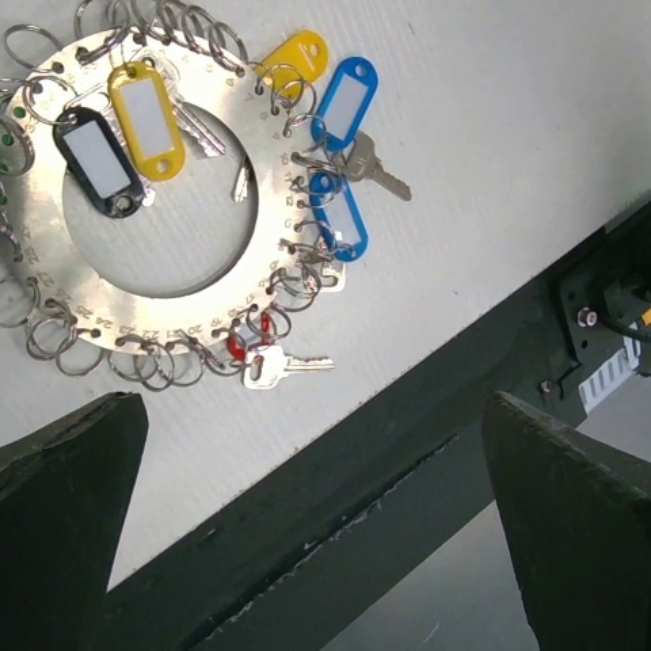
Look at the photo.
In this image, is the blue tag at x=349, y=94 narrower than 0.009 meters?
No.
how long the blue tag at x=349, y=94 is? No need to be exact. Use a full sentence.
At full length, the blue tag at x=349, y=94 measures close to 0.05 meters.
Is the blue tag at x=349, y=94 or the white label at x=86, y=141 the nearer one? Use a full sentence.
Between the blue tag at x=349, y=94 and the white label at x=86, y=141, the one more in the foreground is the white label.
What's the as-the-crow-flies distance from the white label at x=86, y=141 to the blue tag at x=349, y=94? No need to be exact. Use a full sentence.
The blue tag at x=349, y=94 lies at a distance from the white label at x=86, y=141 of about 0.13 meters.
